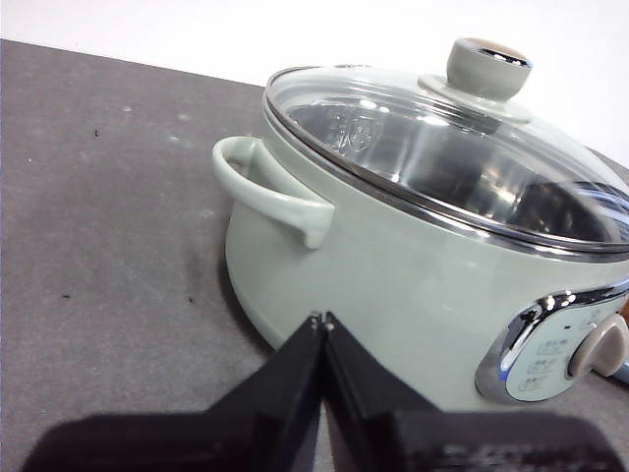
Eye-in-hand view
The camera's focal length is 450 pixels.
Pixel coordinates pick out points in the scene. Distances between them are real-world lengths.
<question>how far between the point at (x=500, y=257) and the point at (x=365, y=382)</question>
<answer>0.122m</answer>
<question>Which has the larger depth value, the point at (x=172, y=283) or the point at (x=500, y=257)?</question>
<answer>the point at (x=172, y=283)</answer>
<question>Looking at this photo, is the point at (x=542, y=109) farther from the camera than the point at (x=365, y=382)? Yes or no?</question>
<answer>yes</answer>
